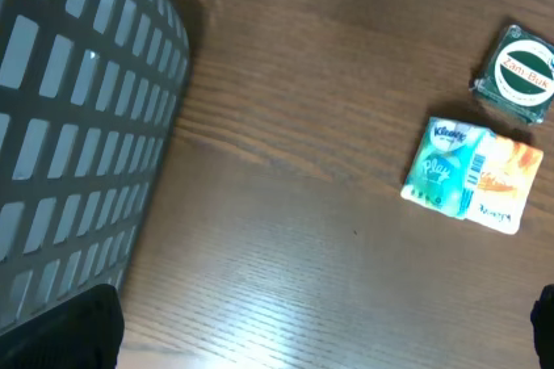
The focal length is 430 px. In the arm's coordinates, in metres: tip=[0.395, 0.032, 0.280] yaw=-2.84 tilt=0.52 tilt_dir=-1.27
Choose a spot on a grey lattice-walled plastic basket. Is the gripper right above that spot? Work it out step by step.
Grey lattice-walled plastic basket: at (45, 45)
Spot straight below the gripper: (322, 218)
Gap right in the image ≈ -0.112 m
Gap up in the image ≈ 0.084 m
Image right, in the arm's axes = (cos(yaw), sin(yaw)) = (cos(-2.84), sin(-2.84)) = (-0.955, -0.297)
Image up, in the arm's axes = (-sin(yaw), cos(yaw)) = (0.297, -0.955)
Move = gap right * image right + gap up * image up = -0.112 * (-0.955, -0.297) + 0.084 * (0.297, -0.955) = (0.132, -0.047) m
Target = tip + move = (0.395, 0.032) + (0.132, -0.047) = (0.527, -0.015) m
Length of the move = sqrt(0.132^2 + (-0.047)^2) = 0.140 m
Lined up (within 0.02 m)? 0.140 >= 0.02, so no
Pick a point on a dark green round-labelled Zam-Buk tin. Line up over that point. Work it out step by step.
Dark green round-labelled Zam-Buk tin: at (528, 66)
Spot straight below the gripper: (322, 218)
Gap right in the image ≈ 0.173 m
Gap up in the image ≈ 0.132 m
Image right, in the arm's axes = (cos(yaw), sin(yaw)) = (cos(-2.84), sin(-2.84)) = (-0.955, -0.297)
Image up, in the arm's axes = (-sin(yaw), cos(yaw)) = (0.297, -0.955)
Move = gap right * image right + gap up * image up = 0.173 * (-0.955, -0.297) + 0.132 * (0.297, -0.955) = (-0.126, -0.177) m
Target = tip + move = (0.395, 0.032) + (-0.126, -0.177) = (0.269, -0.145) m
Length of the move = sqrt((-0.126)^2 + (-0.177)^2) = 0.217 m
Lined up before moving (within 0.02 m)? 0.217 >= 0.02, so no
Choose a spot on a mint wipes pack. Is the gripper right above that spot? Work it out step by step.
Mint wipes pack: at (444, 176)
Spot straight below the gripper: (322, 218)
Gap right in the image ≈ 0.097 m
Gap up in the image ≈ 0.038 m
Image right, in the arm's axes = (cos(yaw), sin(yaw)) = (cos(-2.84), sin(-2.84)) = (-0.955, -0.297)
Image up, in the arm's axes = (-sin(yaw), cos(yaw)) = (0.297, -0.955)
Move = gap right * image right + gap up * image up = 0.097 * (-0.955, -0.297) + 0.038 * (0.297, -0.955) = (-0.081, -0.065) m
Target = tip + move = (0.395, 0.032) + (-0.081, -0.065) = (0.314, -0.033) m
Length of the move = sqrt((-0.081)^2 + (-0.065)^2) = 0.104 m
Lined up (within 0.02 m)? 0.104 >= 0.02, so no
